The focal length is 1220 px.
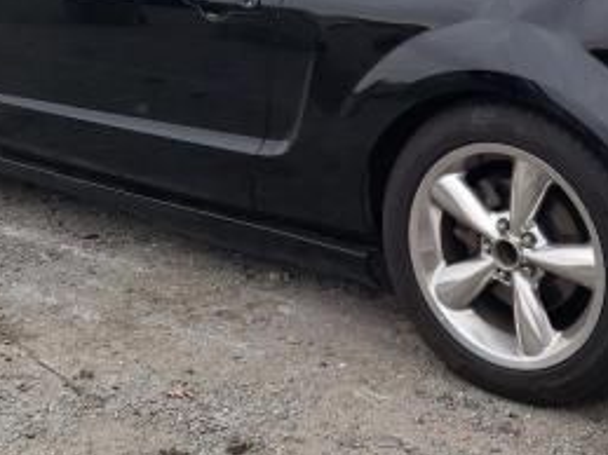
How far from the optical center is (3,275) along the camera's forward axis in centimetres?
403

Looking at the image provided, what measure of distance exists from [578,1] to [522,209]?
521mm

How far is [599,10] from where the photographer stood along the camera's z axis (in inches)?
106

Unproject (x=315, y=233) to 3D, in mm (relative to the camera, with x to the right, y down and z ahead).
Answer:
(35, 15, 3417)

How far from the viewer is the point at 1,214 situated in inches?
180

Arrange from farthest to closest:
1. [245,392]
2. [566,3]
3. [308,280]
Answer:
[308,280], [245,392], [566,3]

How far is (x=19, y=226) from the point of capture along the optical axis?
4.45 metres

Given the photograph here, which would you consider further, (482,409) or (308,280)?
(308,280)

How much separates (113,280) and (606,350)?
1.71 m

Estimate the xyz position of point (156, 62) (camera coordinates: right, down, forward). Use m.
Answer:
(-0.43, -0.49, 3.63)

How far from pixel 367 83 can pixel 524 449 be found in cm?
98

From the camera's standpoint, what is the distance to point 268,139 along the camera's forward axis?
341 cm

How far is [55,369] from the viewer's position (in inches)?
134

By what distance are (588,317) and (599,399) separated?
0.85ft

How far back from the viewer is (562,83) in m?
2.69

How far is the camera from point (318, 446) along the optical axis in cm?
296

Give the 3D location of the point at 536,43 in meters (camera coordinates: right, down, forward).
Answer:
(0.53, -0.42, 2.75)

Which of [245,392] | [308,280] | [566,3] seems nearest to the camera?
[566,3]

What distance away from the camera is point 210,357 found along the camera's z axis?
3.42 m

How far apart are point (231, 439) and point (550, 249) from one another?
882 millimetres

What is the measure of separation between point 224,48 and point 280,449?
113 centimetres

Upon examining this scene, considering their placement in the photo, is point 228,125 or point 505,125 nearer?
point 505,125

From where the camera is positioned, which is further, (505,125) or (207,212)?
(207,212)
